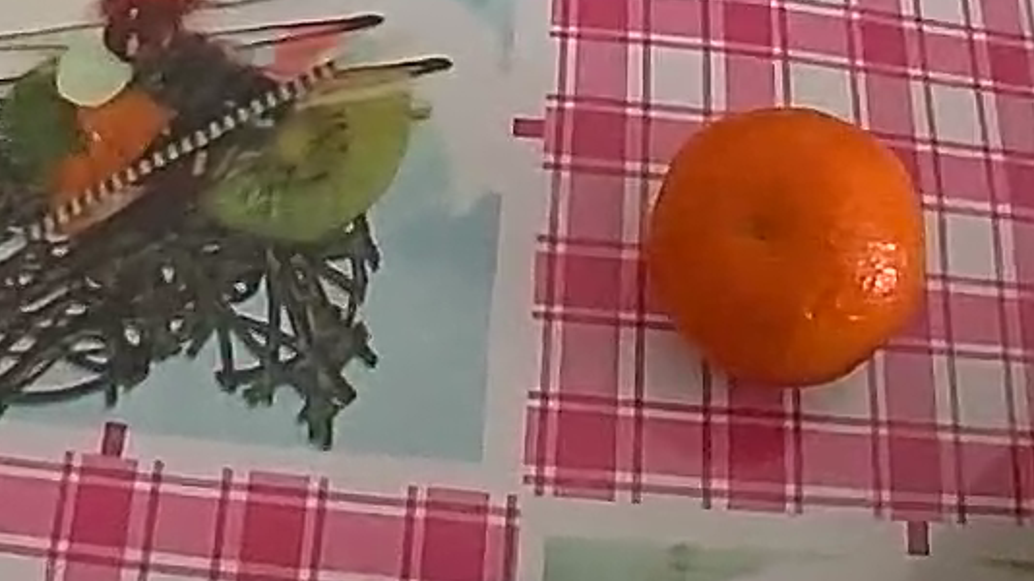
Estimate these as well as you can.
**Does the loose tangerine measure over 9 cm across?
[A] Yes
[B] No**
B

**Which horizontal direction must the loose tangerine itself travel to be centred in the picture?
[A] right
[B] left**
B

